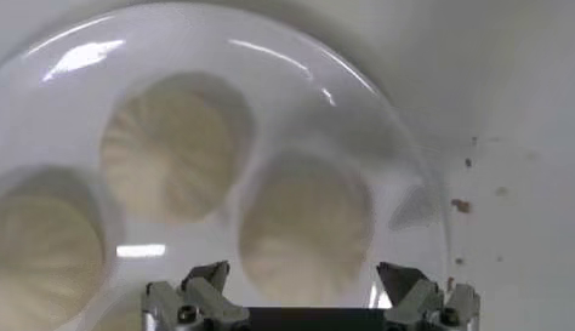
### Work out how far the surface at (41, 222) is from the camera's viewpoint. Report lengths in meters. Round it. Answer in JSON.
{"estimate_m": 0.23}

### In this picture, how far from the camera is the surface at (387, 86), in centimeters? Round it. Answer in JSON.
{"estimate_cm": 27}

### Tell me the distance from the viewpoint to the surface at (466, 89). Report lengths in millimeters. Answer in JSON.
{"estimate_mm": 276}

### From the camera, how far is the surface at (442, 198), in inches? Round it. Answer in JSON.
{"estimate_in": 11}

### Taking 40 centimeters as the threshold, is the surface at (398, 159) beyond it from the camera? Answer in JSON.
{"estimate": false}

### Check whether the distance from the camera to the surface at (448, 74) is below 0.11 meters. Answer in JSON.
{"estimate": false}

